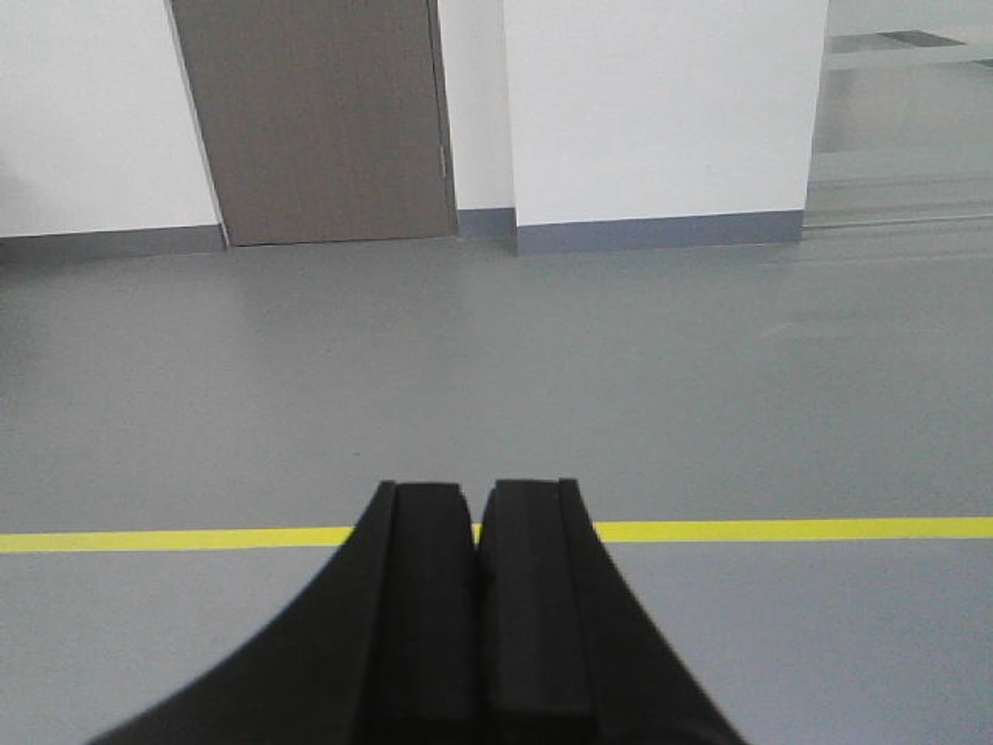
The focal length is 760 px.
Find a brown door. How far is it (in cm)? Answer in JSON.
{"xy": [318, 117], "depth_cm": 266.8}
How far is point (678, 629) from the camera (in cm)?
115.8
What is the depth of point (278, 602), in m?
1.280
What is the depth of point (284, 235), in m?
2.884
